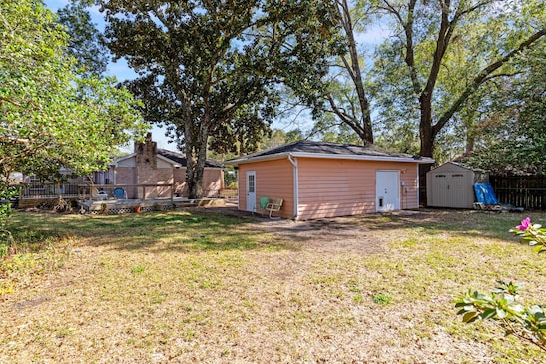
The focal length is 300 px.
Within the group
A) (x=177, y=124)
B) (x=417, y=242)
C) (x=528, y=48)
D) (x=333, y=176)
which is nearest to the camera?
(x=417, y=242)

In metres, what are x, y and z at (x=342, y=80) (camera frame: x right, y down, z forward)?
(4.69, -6.92, 21.05)

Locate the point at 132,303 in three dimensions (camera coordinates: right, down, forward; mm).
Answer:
(-1860, 1606, 3902)

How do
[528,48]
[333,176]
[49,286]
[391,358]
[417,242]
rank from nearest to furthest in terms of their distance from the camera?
[391,358], [49,286], [417,242], [333,176], [528,48]

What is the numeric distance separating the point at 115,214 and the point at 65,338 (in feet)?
36.1

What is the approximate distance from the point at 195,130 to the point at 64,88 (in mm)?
14899

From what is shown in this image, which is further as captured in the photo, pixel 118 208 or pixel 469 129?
pixel 469 129

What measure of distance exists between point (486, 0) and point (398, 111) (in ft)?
20.4

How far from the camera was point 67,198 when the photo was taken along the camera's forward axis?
14.4 meters

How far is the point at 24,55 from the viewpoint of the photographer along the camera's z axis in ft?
11.7

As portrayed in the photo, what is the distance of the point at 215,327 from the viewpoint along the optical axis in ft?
11.0

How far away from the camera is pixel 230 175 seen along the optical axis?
35.4 meters

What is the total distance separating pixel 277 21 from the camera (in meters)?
13.6

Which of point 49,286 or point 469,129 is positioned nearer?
point 49,286

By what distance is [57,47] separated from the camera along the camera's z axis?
4.35 m

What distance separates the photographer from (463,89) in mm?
18347

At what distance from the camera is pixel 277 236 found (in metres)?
8.28

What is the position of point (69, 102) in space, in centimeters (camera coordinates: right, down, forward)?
(-281, -110, 403)

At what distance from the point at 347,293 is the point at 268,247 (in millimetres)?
2940

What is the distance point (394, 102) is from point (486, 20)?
588 cm

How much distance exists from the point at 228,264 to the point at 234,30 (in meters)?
11.8

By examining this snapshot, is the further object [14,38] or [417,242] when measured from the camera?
[417,242]

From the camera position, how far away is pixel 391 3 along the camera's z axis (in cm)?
1861
